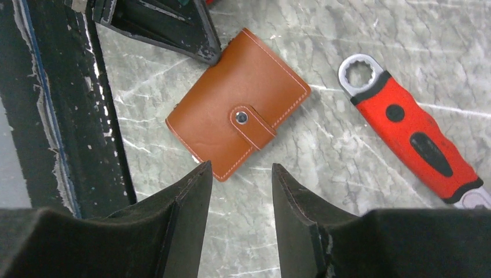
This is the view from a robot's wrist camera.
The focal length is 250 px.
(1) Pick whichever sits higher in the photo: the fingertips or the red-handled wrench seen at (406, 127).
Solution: the red-handled wrench seen at (406, 127)
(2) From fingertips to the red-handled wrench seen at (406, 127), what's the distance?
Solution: roughly 13.0 cm
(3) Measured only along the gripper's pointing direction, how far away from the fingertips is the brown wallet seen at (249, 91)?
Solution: roughly 7.2 cm
